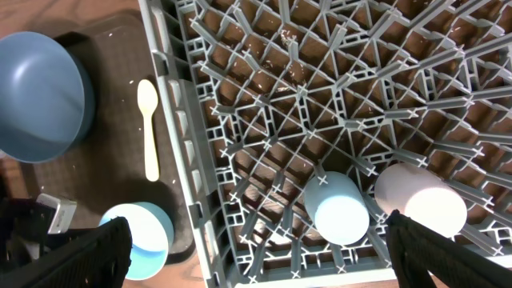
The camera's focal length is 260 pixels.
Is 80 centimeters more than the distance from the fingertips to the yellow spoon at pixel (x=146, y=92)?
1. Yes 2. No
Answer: 1.
